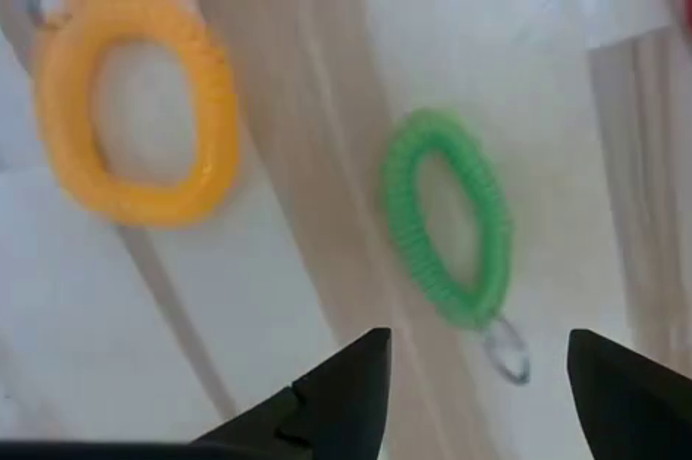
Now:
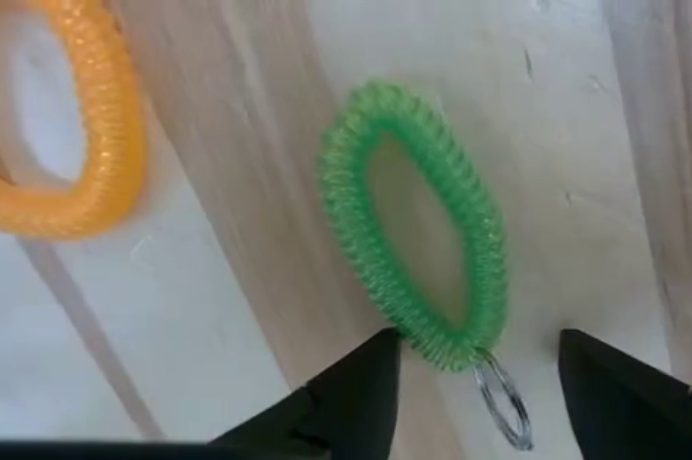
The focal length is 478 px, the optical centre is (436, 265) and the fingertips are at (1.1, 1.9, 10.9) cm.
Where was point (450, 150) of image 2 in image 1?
[479, 161]
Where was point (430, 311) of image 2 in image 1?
[452, 284]
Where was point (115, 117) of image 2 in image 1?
[220, 129]
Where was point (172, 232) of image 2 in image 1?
[250, 222]
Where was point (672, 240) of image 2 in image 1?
[629, 225]
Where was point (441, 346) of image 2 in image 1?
[459, 310]
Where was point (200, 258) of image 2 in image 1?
[273, 243]
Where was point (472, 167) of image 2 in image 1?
[494, 176]
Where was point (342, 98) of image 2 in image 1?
[401, 120]
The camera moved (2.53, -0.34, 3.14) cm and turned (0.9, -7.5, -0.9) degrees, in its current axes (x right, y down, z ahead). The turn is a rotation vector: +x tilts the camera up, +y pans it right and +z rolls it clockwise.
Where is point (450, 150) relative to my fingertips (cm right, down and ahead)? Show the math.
In image 1: (479, 161)
Lens distortion: small
With the camera's turn undone = (479, 161) rotated by (-0.9, 7.5, 0.9) degrees = (545, 168)
Parallax in x = 545 - 450 = 95 px
Pixels from centre = 545 - 436 = 109 px
Depth = (focal length * move right - pixels from centre * move ahead) / parallax = (478 * 2.53 - 109 * 3.14) / 95 = (1209.34 - 342.26) / 95 = 867.08 / 95 = 9.1 cm
Right of the camera = (x - centre x) * depth / focal length = (450 - 436) * 9.1 / 478 = 0.3 cm
Down from the camera = (y - centre y) * depth / focal length = (150 - 265) * 9.1 / 478 = -2.2 cm
Offset = (right, down, depth) - fingertips = (0.3, -2.2, 9.1) - (1.1, 1.9, 10.9) = (-0.8, -4.1, -1.8) cm
Between the fingers? no
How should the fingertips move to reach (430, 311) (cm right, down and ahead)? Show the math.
In image 1: (452, 284)
Lens distortion: small
With the camera's turn undone = (452, 284) rotated by (-0.9, 7.5, 0.9) degrees = (515, 293)
Parallax in x = 515 - 430 = 85 px
Pixels from centre = 515 - 436 = 79 px
Depth = (focal length * move right - pixels from centre * move ahead) / parallax = (478 * 2.53 - 79 * 3.14) / 85 = (1209.34 - 248.06) / 85 = 961.28 / 85 = 11.3 cm
Right of the camera = (x - centre x) * depth / focal length = (430 - 436) * 11.3 / 478 = -0.1 cm
Down from the camera = (y - centre y) * depth / focal length = (311 - 265) * 11.3 / 478 = 1.1 cm
Offset = (right, down, depth) - fingertips = (-0.1, 1.1, 11.3) - (1.1, 1.9, 10.9) = (-1.2, -0.8, 0.4) cm
Between the fingers? maybe
